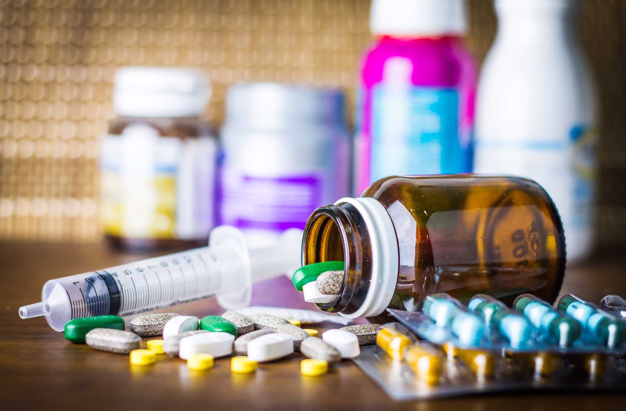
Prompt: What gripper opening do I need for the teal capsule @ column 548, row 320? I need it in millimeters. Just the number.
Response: 8

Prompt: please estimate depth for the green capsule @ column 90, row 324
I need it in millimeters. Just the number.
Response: 303

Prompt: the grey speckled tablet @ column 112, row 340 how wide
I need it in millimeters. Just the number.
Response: 7

